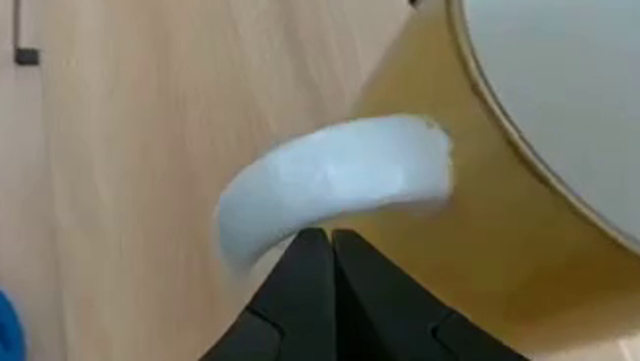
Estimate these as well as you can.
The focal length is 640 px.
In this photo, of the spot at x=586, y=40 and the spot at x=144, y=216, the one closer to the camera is the spot at x=586, y=40.
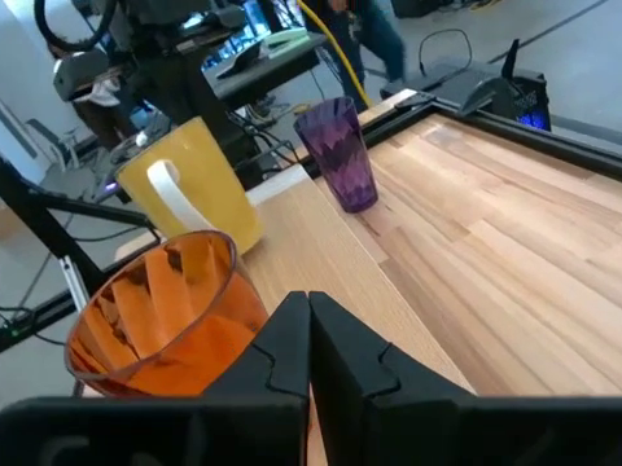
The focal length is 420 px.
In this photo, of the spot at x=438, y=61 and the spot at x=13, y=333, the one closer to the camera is the spot at x=13, y=333.
